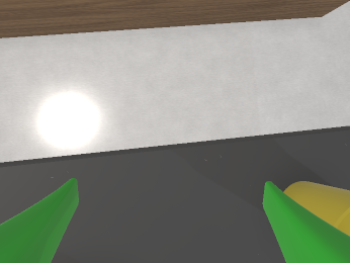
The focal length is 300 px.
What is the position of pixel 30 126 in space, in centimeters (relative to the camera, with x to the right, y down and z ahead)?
(-47.3, -1.8, 100.5)

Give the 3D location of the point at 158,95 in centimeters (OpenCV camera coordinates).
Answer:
(-5.7, -12.5, 102.7)

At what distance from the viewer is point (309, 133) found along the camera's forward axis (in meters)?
0.34

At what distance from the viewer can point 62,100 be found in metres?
1.01

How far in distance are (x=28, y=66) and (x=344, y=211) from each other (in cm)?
101.7

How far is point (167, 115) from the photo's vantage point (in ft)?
3.39

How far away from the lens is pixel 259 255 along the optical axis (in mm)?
339

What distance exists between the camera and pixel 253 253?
13.31 inches

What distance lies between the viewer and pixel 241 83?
104.5 cm

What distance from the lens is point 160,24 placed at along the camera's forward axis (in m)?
0.98

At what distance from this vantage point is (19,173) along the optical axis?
31.6cm

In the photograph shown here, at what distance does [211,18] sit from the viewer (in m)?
0.96

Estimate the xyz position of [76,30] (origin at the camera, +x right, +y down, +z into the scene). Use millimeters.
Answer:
(-319, -330, 958)
